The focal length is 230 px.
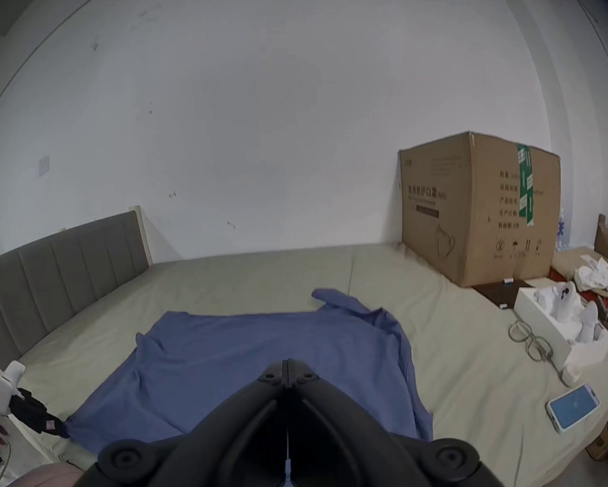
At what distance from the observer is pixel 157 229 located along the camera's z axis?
1239mm

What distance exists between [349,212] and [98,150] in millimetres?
1682

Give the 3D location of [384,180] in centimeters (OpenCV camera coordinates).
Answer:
(42.0, -33.3, 116.5)

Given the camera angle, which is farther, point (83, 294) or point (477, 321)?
point (83, 294)

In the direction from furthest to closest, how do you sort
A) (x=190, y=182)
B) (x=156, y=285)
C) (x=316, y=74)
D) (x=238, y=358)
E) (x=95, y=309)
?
(x=190, y=182), (x=316, y=74), (x=156, y=285), (x=95, y=309), (x=238, y=358)

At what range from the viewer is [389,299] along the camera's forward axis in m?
0.632

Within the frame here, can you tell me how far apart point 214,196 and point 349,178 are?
718mm

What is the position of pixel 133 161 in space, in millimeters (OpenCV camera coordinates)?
(-1024, -529, 1132)

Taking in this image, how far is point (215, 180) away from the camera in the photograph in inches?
46.12

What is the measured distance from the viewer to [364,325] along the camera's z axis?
51.3 centimetres

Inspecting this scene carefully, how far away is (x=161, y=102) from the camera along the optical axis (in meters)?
1.046

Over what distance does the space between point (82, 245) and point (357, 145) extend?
4.596 feet

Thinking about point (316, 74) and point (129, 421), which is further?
point (316, 74)

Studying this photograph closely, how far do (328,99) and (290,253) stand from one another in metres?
0.819

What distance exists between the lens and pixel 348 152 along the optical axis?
1132 mm

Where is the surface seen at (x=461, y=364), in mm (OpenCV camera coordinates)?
(317, 226, 353)

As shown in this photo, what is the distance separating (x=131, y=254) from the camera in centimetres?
107.6

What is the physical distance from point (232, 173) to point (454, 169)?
3.312 ft

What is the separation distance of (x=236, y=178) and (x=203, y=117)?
395mm

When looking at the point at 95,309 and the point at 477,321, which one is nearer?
the point at 477,321

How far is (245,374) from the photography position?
15.31 inches

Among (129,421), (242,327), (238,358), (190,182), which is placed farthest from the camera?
(190,182)

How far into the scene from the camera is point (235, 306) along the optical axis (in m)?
0.662
